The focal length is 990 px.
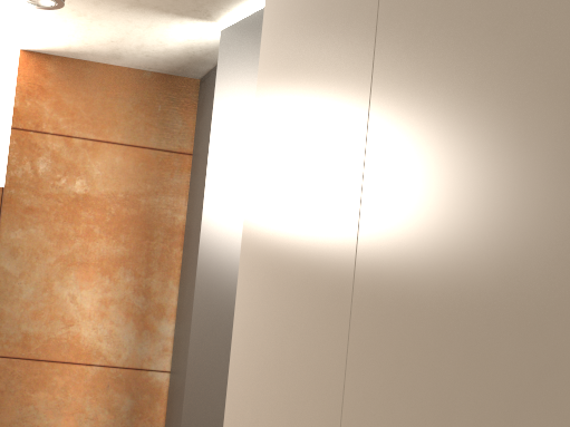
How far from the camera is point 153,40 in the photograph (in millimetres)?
3934

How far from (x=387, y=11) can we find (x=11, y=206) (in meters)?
2.52

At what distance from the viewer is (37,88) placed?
13.8 ft

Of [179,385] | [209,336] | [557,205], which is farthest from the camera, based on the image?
[179,385]

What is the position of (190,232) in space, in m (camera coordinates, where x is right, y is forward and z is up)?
(-0.41, 4.26, -0.08)

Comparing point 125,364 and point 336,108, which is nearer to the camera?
point 336,108

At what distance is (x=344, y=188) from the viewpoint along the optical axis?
6.97ft

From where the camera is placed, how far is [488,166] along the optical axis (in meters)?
1.59

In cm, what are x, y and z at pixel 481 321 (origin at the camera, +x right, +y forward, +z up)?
(30, 154, -17)

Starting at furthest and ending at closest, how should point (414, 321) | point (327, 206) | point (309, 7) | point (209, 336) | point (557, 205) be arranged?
point (209, 336), point (309, 7), point (327, 206), point (414, 321), point (557, 205)

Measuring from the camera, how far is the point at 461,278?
1616mm

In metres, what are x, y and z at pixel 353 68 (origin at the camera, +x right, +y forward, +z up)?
(0.14, 2.17, 0.31)

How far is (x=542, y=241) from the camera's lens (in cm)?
142

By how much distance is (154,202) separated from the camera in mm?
4337

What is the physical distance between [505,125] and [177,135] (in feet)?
9.73

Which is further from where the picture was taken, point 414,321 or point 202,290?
point 202,290

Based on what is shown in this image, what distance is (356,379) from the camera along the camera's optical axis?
1.93 m

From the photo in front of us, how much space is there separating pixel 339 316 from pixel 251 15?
1667mm

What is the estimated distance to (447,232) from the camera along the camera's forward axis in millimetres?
1678

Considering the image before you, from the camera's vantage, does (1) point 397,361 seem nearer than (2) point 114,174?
Yes

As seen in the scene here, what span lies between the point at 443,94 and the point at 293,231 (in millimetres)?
713

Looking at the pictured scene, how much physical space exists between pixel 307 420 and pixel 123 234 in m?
2.29

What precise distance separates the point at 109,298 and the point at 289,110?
1.96m
